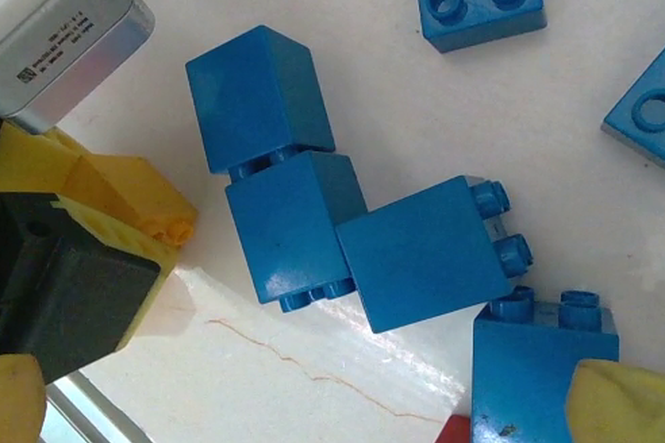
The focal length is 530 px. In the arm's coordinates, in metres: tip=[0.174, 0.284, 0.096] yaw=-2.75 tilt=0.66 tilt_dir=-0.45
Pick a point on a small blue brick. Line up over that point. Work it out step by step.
Small blue brick: at (431, 254)
Spot straight below the gripper: (397, 323)
Gap right in the picture ~ 0.009 m
Gap up in the picture ~ 0.019 m
Picture right, in the arm's axes = (cos(yaw), sin(yaw)) = (cos(-2.75), sin(-2.75)) = (-0.924, -0.382)
Picture up, in the arm's axes = (-sin(yaw), cos(yaw)) = (0.382, -0.924)
Move = gap right * picture right + gap up * picture up = 0.009 * (-0.924, -0.382) + 0.019 * (0.382, -0.924) = (-0.001, -0.021) m
Goal = tip + move = (0.174, 0.284) + (-0.001, -0.021) = (0.173, 0.263) m
Distance to move = sqrt((-0.001)**2 + (-0.021)**2) = 0.021 m
Lined up before the move (within 0.02 m)? 0.021 >= 0.02, so no
